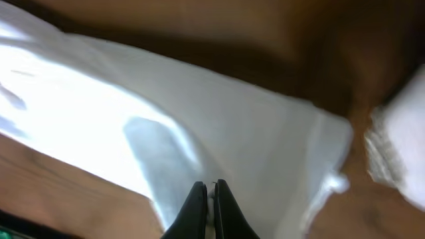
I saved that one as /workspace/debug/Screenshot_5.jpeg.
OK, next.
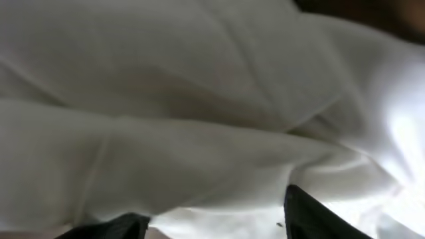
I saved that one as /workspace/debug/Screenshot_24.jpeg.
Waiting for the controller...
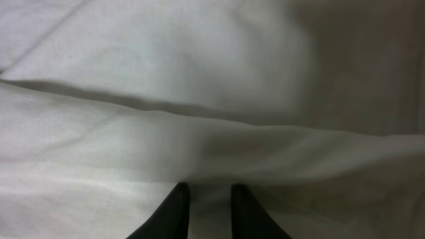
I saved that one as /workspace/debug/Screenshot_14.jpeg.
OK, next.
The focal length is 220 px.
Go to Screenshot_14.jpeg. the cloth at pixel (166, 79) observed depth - 10.5 cm
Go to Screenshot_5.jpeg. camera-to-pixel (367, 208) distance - 18.9 cm
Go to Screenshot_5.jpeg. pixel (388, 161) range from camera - 13.5 cm
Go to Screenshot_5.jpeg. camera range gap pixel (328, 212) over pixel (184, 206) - 13.2 cm
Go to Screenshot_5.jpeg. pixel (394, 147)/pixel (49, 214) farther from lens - Pixel (49, 214)
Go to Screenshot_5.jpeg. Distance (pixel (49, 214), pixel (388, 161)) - 45.1 cm
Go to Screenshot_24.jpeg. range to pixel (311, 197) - 7.8 cm
